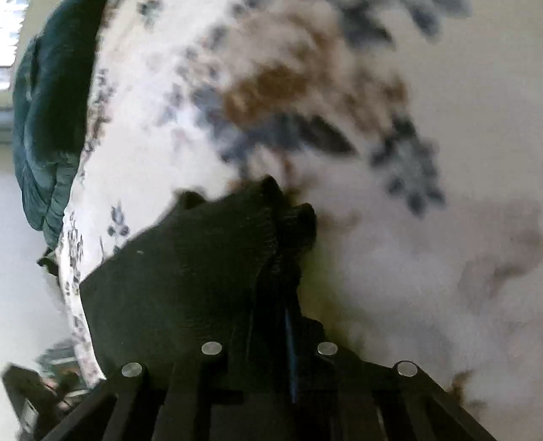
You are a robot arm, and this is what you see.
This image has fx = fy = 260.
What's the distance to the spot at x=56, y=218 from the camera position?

Along the camera's viewing axis, the spot at x=56, y=218 is 633 mm out.

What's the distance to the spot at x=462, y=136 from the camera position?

Along the camera's viewing axis, the spot at x=462, y=136 is 71 mm out.

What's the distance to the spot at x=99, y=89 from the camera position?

Along the camera's viewing axis, the spot at x=99, y=89 is 381 mm out.

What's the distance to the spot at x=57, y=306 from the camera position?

Along the camera's viewing axis, the spot at x=57, y=306 is 1318 mm out.

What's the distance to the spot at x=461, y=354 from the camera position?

Along the camera's viewing axis, the spot at x=461, y=354 is 69 mm out.

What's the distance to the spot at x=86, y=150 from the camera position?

Along the camera's viewing axis, the spot at x=86, y=150 is 409 mm out.

